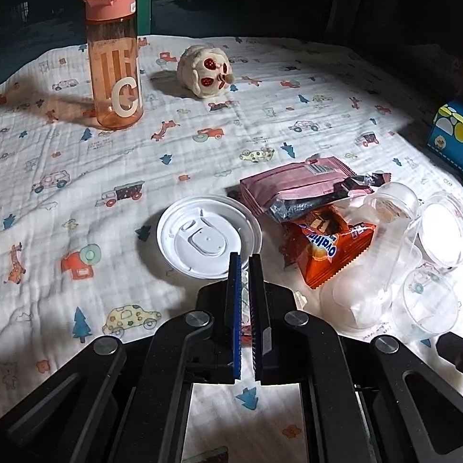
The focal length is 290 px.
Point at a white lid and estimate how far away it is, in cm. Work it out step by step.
Location: (199, 231)
Opposite edges: (156, 237), (261, 237)
Apparent size = 261 − 156 = 105 px
Real size ≈ 9.8 cm
Distance from the camera = focal length × real size / apparent size = 290 × 9.8 / 105 = 27.1 cm
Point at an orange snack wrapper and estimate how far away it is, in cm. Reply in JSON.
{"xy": [321, 241], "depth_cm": 22.6}
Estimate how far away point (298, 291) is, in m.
0.246
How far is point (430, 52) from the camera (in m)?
0.605
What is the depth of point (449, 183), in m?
0.391
